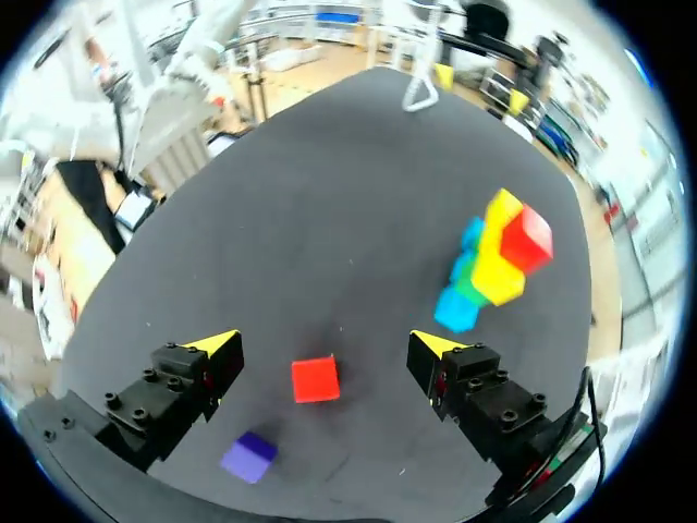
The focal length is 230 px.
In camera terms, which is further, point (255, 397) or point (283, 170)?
point (283, 170)

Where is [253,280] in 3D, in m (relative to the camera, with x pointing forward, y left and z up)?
(0.204, 0.074, -0.025)

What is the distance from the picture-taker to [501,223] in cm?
14.3

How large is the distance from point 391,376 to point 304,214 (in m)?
0.18

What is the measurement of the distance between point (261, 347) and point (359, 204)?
17.7cm

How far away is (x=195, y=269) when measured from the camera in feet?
0.67

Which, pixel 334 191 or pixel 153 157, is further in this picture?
pixel 153 157

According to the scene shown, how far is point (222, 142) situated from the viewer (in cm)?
88.3

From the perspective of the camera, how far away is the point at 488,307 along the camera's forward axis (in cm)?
20.3

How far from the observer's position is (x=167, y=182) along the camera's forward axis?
1.548 feet

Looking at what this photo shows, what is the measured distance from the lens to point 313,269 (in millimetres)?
212

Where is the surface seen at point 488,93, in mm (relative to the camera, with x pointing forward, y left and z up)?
(2177, -2289, 2371)

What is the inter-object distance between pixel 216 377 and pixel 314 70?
3.12m

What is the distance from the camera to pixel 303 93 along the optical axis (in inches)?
71.77

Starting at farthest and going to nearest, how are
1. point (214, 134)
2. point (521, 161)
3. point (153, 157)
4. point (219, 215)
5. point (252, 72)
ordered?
point (252, 72)
point (214, 134)
point (153, 157)
point (521, 161)
point (219, 215)

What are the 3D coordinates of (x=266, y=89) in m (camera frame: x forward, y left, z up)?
(1.882, 0.699, 1.708)

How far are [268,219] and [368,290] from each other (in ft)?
0.41

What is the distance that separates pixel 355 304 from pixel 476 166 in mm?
306

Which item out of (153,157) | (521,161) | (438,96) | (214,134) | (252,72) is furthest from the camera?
(252,72)

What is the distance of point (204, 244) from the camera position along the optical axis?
0.709ft

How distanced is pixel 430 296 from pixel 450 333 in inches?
1.67

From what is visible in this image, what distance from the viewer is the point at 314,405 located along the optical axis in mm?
158

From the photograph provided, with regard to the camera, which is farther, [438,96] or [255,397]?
[438,96]
